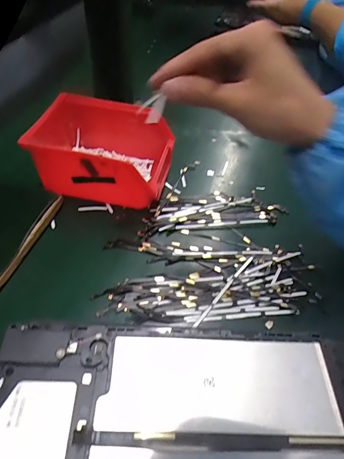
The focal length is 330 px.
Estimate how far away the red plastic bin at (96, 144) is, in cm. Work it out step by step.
Opposite edges: (18, 139), (169, 168)
Physical size ≈ 17.7 cm
Size in pixels = √((169 − 18)² + (168 − 139)²) = 154 px
Depth = focal length × physical size / size in pixels = 330 × 17.7 / 154 = 37.9 cm
